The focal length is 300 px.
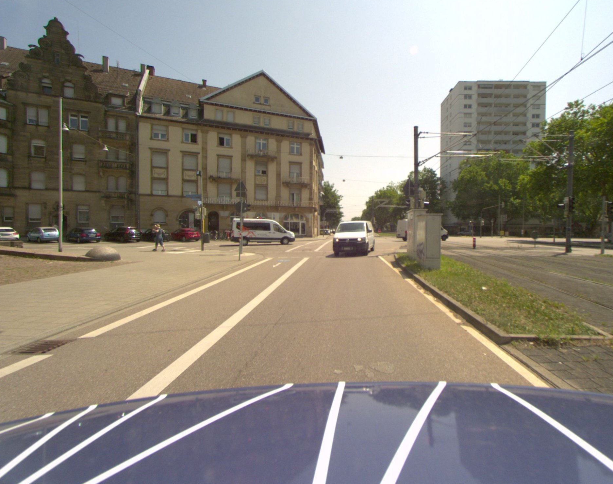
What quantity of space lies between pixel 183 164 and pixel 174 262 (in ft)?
98.1

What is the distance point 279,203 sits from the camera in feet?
147

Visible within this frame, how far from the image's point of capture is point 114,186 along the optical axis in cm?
3926

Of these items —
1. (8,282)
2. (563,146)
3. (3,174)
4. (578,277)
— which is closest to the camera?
(578,277)

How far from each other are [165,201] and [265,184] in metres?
13.0

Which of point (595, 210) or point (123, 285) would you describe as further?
point (595, 210)

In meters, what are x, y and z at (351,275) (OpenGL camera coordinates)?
(1.65, -1.17, -10.39)

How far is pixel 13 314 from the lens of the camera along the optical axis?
22.2 feet

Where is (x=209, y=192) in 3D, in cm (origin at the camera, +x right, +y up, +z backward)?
(-1279, 676, -4223)

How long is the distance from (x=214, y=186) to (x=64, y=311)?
37304 millimetres

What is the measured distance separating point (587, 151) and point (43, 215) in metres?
65.3

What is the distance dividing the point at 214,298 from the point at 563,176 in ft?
145

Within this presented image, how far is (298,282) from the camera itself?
960 cm

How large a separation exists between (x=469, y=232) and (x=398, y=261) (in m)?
64.3

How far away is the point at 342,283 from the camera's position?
8.83m

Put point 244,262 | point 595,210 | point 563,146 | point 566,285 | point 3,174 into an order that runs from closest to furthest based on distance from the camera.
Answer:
point 566,285 → point 244,262 → point 563,146 → point 3,174 → point 595,210

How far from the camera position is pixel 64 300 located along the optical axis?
26.0ft

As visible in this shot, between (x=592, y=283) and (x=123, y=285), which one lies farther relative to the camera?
(x=123, y=285)

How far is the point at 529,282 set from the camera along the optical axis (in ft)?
24.8

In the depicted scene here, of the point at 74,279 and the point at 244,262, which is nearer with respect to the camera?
the point at 74,279

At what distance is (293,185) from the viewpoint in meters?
45.5

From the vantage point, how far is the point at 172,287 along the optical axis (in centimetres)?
940

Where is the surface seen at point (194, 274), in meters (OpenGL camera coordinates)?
(-4.07, -1.19, -11.75)
